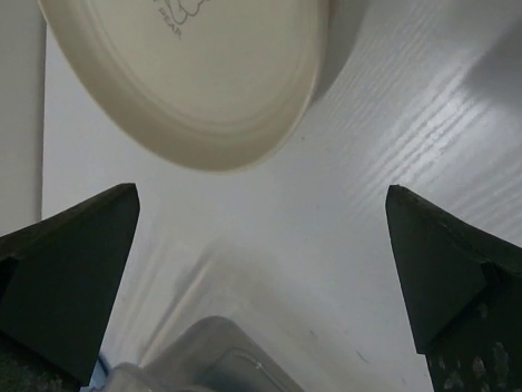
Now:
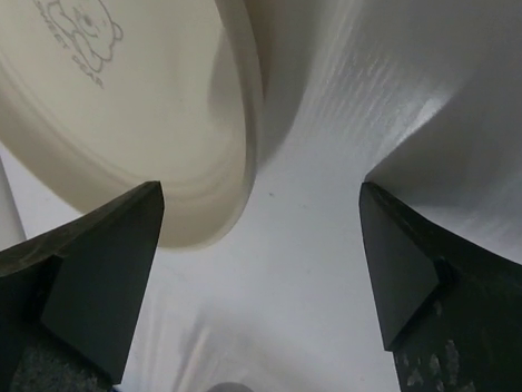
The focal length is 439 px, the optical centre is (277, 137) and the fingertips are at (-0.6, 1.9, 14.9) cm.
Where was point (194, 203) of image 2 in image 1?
[234, 140]
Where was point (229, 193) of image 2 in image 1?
[275, 129]
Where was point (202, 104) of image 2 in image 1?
[267, 57]
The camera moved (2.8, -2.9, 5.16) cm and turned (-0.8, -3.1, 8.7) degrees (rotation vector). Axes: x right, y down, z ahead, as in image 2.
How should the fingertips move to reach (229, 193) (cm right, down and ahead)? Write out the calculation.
In image 1: (275, 129)
Lens distortion: small
With the camera's turn undone = (275, 129) rotated by (0.8, 3.1, -8.7) degrees = (297, 121)
Shift in y = 121 - 193 = -72 px
Pixels from centre = 121 - 137 = -16 px
Depth = (focal length * move down - pixels from centre * move ahead) / shift = (439 * (-2.9) - (-16) * 5.16) / (-72) = (-1273.1 - (-82.56)) / (-72) = -1190.54 / (-72) = 16.5 cm
Right of the camera = (x - centre x) * depth / focal length = (229 - 277) * 16.5 / 439 = -1.8 cm
Down from the camera = (y - centre y) * depth / focal length = (193 - 137) * 16.5 / 439 = 2.1 cm
From the fingertips = (right, down, depth) - fingertips = (-1.8, 2.1, 16.5) - (-0.6, 1.9, 14.9) = (-1.2, 0.2, 1.6) cm
Between the fingers? maybe
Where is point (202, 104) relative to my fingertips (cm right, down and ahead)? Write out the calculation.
In image 1: (267, 57)
Lens distortion: small
With the camera's turn undone = (267, 57) rotated by (0.8, 3.1, -8.7) degrees = (278, 51)
Shift in x = 278 - 202 = 76 px
Pixels from centre = 278 - 277 = 1 px
Depth = (focal length * move right - pixels from centre * move ahead) / shift = (439 * 2.8 - 1 * 5.16) / 76 = (1229.2 - 5.16) / 76 = 1224.04 / 76 = 16.1 cm
Right of the camera = (x - centre x) * depth / focal length = (202 - 277) * 16.1 / 439 = -2.8 cm
Down from the camera = (y - centre y) * depth / focal length = (104 - 137) * 16.1 / 439 = -1.2 cm
From the fingertips = (right, down, depth) - fingertips = (-2.8, -1.2, 16.1) - (-0.6, 1.9, 14.9) = (-2.2, -3.1, 1.2) cm
Between the fingers? no
